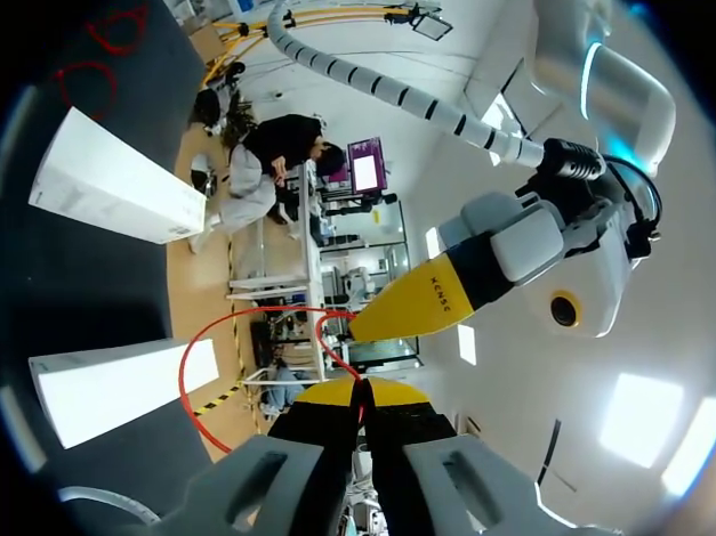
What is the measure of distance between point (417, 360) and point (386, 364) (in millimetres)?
779

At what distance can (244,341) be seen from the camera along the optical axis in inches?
76.16

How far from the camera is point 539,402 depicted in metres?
1.518

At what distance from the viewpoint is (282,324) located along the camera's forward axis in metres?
2.784

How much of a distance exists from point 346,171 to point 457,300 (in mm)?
2513

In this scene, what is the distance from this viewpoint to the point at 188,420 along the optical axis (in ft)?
0.946

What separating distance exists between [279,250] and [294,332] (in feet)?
3.878

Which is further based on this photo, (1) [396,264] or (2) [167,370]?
(1) [396,264]

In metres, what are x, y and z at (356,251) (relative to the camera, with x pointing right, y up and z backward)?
(-0.028, 0.389, -5.667)

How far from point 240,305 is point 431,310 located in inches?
86.33

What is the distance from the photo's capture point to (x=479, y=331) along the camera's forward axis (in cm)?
297.8

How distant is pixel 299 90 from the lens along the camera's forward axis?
2125mm

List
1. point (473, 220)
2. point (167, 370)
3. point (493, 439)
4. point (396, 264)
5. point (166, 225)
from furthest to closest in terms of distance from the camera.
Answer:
point (396, 264)
point (493, 439)
point (166, 225)
point (167, 370)
point (473, 220)

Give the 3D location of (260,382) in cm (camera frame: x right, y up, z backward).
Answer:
(-76.0, -88.7, -161.4)

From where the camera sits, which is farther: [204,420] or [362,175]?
[362,175]

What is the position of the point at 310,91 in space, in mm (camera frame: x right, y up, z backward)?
(-555, 2016, -2174)

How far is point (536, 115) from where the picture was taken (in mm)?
1276

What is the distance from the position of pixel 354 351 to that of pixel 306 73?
5930mm

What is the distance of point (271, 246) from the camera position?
3043 mm

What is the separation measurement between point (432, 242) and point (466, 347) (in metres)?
2.233

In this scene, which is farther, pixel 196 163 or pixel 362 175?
pixel 362 175

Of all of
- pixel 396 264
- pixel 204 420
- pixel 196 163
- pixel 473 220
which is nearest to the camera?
pixel 473 220

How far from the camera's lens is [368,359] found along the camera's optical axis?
19.325ft
